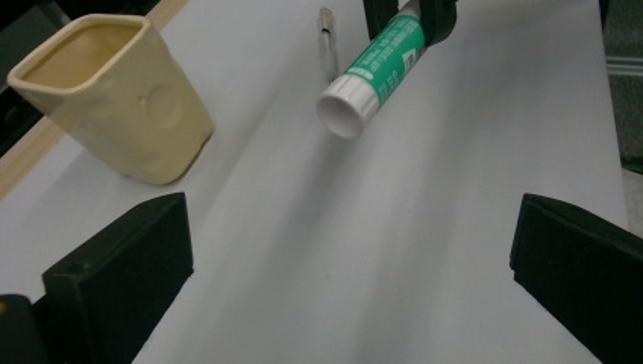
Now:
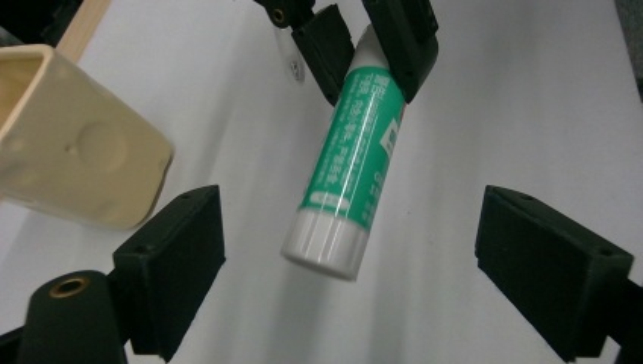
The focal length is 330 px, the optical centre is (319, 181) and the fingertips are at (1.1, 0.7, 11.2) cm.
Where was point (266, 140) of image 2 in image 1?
[295, 135]
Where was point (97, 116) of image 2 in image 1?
[167, 80]
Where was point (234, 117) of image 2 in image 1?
[271, 112]
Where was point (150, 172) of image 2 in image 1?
[192, 140]
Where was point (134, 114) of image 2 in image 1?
[191, 89]
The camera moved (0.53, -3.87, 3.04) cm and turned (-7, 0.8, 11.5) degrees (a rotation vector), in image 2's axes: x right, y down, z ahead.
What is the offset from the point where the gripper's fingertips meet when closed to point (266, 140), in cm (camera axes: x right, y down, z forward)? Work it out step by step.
Match in image 1: (295, 135)
Lens distortion: small
Corrected for the turn = (295, 135) rotated by (7, -0.8, -11.5) degrees = (277, 100)
Shift in y = 100 - 140 = -40 px
Pixels from centre = 100 - 181 = -81 px
Depth = (focal length * move down - pixels from centre * move ahead) / shift = (330 * (-3.87) - (-81) * 3.04) / (-40) = (-1277.1 - (-246.24)) / (-40) = -1030.86 / (-40) = 25.8 cm
Right of the camera = (x - centre x) * depth / focal length = (266 - 319) * 25.8 / 330 = -4.1 cm
Down from the camera = (y - centre y) * depth / focal length = (140 - 181) * 25.8 / 330 = -3.2 cm
Offset = (right, down, depth) - fingertips = (-4.1, -3.2, 25.8) - (1.1, 0.7, 11.2) = (-5.2, -3.9, 14.6) cm
If I closed now, would that point be between the fingertips? no
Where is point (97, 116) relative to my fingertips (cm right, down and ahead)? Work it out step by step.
Match in image 1: (167, 80)
Lens distortion: small
Corrected for the turn = (167, 80) rotated by (7, -0.8, -11.5) degrees = (133, 68)
Shift in y = 68 - 116 = -48 px
Pixels from centre = 68 - 181 = -113 px
Depth = (focal length * move down - pixels from centre * move ahead) / shift = (330 * (-3.87) - (-113) * 3.04) / (-48) = (-1277.1 - (-343.52)) / (-48) = -933.58 / (-48) = 19.4 cm
Right of the camera ≈ -13.2 cm
Down from the camera ≈ -3.9 cm
Offset = (right, down, depth) - fingertips = (-13.2, -3.9, 19.4) - (1.1, 0.7, 11.2) = (-14.3, -4.6, 8.2) cm
If I closed now, would that point be between the fingertips? no
